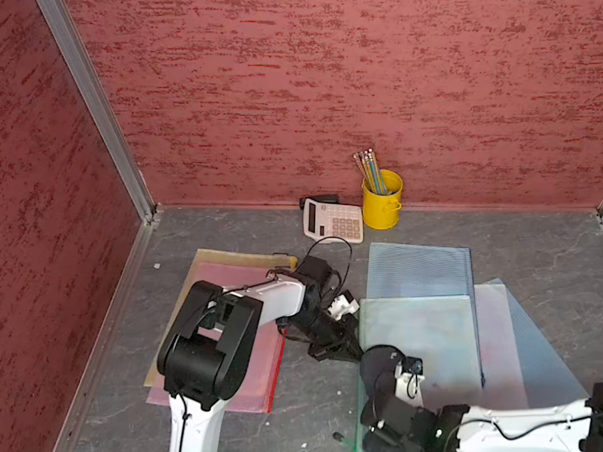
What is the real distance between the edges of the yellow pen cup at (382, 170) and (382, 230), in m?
0.148
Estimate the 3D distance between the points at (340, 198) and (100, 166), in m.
0.554
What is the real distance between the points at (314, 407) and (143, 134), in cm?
71.7
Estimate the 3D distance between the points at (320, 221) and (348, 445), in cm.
52.9
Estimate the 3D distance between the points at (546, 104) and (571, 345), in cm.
50.8
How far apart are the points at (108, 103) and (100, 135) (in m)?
0.076
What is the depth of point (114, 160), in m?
1.112
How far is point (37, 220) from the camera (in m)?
0.844
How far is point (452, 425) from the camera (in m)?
0.633
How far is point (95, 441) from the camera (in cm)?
86.1
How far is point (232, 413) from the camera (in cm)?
89.3
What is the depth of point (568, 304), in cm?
105.9
